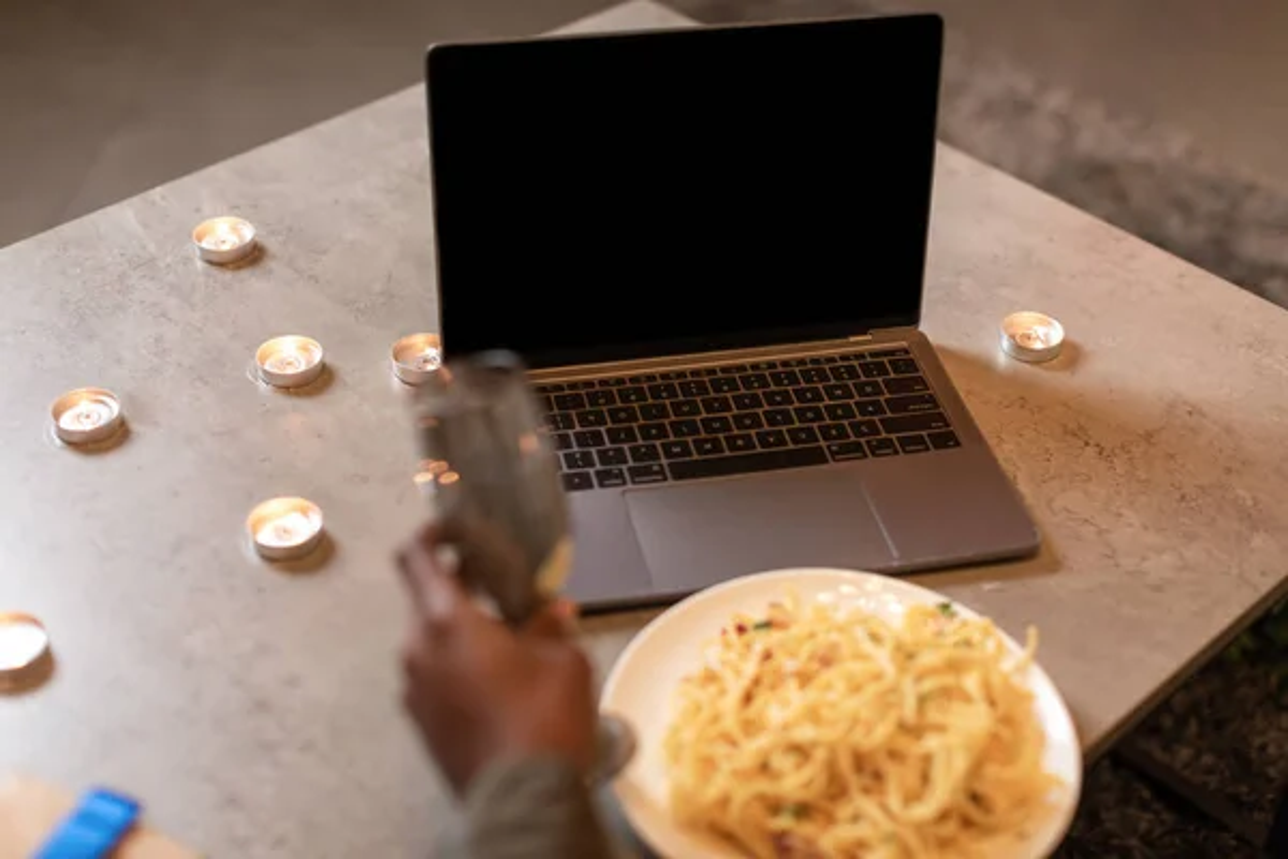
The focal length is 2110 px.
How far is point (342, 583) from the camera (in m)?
1.15
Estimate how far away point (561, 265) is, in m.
1.24
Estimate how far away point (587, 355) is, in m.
1.26
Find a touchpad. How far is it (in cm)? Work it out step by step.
Position in the image: (756, 527)
Opposite edges: (636, 535), (876, 520)
Size in pixels = √((876 - 636)² + (535 - 520)²) = 240 px
Physical size ≈ 13.4 cm
Depth = focal length · physical size / size in pixels = 2110 · 13.4 / 240 = 117.8 cm
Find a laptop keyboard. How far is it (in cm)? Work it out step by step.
Position in the image: (743, 417)
Opposite edges: (554, 434), (937, 400)
Size in pixels = √((937 - 554)² + (434 - 400)²) = 385 px
Physical size ≈ 22.5 cm
Depth = focal length · physical size / size in pixels = 2110 · 22.5 / 385 = 123.3 cm
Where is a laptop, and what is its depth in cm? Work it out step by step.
Position in the image: (718, 295)
Opposite edges: (554, 41), (889, 570)
Size in pixels = √((889 - 554)² + (570 - 41)²) = 626 px
Physical size ≈ 36.5 cm
Depth = focal length · physical size / size in pixels = 2110 · 36.5 / 626 = 123.0 cm
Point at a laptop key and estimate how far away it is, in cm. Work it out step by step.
Position in the image: (748, 462)
Opposite edges: (670, 471), (825, 454)
Size in pixels = √((825 - 670)² + (471 - 454)²) = 156 px
Physical size ≈ 8.9 cm
Depth = focal length · physical size / size in pixels = 2110 · 8.9 / 156 = 120.4 cm
